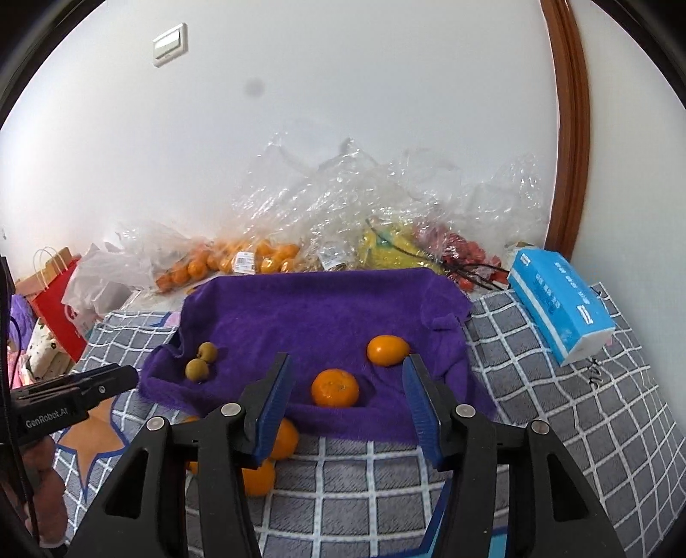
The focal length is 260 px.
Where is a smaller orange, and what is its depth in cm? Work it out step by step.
Pixel: (334, 388)
Edges: (311, 388), (359, 388)
Size in pixels = 359 - 311 = 48 px
Physical size ~ 4.3 cm
Depth = focal length * physical size / size in pixels = 260 * 4.3 / 48 = 23.3 cm
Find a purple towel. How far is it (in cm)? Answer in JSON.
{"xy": [322, 318], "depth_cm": 33.4}
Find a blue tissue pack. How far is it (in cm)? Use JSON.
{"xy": [568, 312], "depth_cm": 20.9}
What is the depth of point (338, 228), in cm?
39.8
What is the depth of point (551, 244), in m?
0.468
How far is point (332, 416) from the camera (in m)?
0.197
